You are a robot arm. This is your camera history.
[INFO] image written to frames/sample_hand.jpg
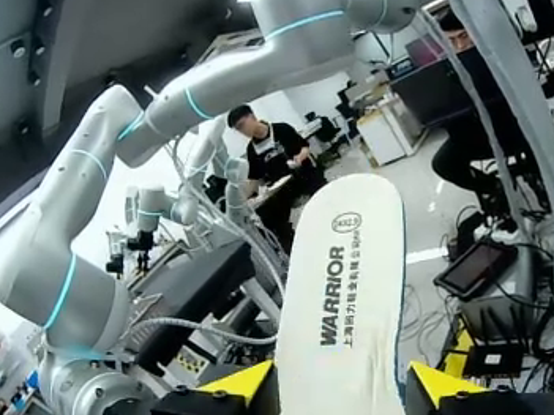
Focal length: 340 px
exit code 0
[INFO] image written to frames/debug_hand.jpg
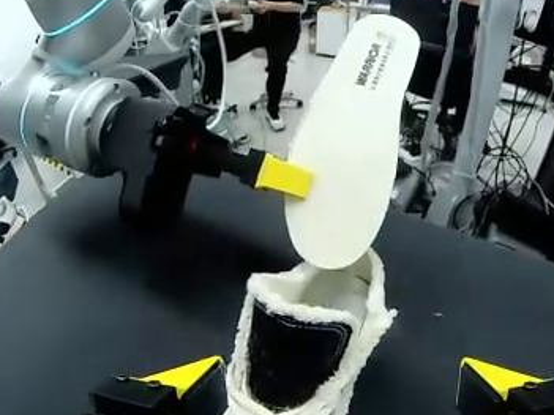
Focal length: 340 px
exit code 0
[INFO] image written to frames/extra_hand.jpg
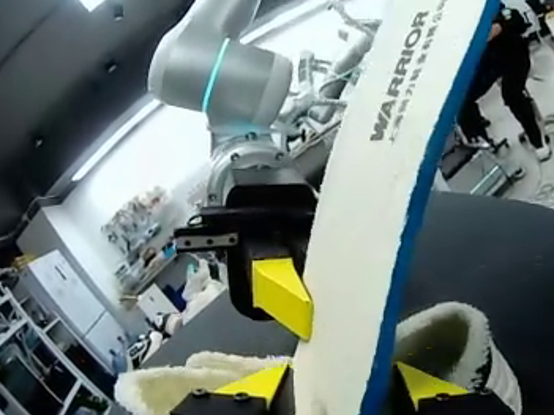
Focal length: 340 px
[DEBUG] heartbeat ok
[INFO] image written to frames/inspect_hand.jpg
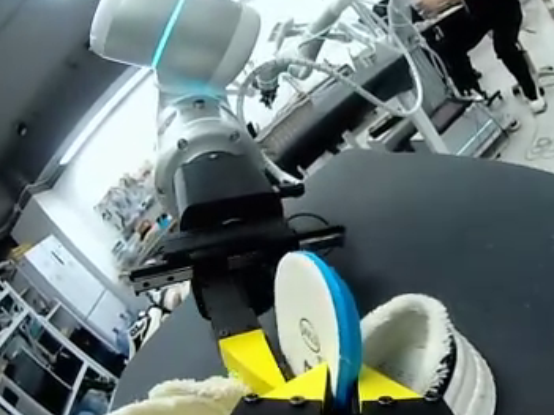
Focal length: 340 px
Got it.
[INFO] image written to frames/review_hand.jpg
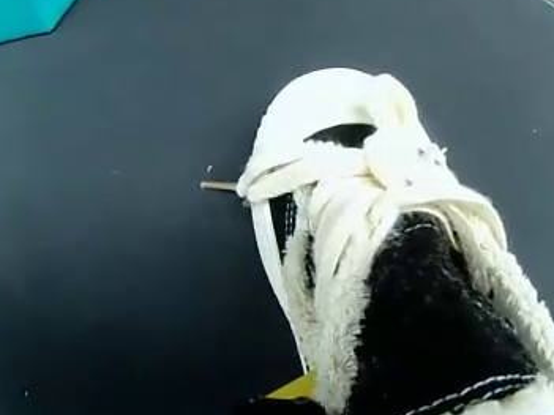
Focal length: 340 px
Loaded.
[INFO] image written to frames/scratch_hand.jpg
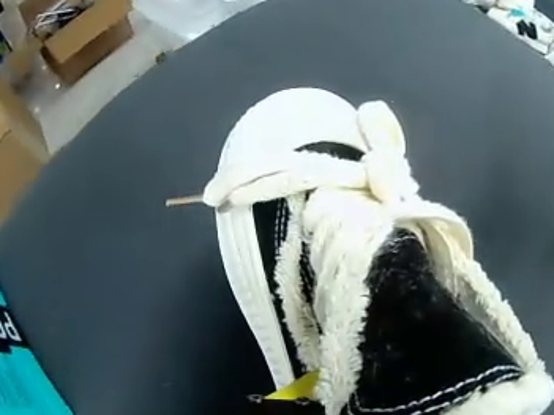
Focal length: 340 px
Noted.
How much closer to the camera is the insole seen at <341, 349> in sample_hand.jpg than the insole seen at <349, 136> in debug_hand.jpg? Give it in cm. 10.3 centimetres.
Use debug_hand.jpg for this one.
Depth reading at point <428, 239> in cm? 35.7 centimetres.
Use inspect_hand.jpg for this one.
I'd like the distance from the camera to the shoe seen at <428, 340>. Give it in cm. 10.7 centimetres.
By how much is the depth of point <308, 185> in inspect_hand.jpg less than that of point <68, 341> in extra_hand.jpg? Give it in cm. 255.6 centimetres.
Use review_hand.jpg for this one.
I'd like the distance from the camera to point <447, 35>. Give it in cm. 22.7 centimetres.
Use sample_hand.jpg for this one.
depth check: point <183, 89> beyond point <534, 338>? No.
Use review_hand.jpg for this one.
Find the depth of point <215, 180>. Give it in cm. 18.1 centimetres.
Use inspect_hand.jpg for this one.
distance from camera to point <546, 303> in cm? 11.8 centimetres.
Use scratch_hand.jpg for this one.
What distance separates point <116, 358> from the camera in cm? 25.8 centimetres.
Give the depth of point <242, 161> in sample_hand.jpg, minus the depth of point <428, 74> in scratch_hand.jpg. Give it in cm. 134.7 centimetres.
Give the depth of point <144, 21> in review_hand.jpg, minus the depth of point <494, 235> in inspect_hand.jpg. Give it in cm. 3.8 centimetres.
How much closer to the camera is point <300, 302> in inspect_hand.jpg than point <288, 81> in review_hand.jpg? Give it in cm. 7.8 centimetres.
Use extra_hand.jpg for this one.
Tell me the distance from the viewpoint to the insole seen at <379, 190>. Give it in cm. 8.9 centimetres.
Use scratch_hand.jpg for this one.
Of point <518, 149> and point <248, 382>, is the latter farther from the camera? No.
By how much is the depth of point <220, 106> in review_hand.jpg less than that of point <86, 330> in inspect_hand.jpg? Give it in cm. 312.2 centimetres.
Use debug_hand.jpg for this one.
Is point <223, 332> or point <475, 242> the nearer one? Point <223, 332>.
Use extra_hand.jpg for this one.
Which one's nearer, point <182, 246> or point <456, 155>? Point <182, 246>.
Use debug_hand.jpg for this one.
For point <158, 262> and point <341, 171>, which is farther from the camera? Point <158, 262>.
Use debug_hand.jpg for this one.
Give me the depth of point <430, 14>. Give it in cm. 95.7 centimetres.
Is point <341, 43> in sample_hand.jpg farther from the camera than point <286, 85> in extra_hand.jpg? Yes.
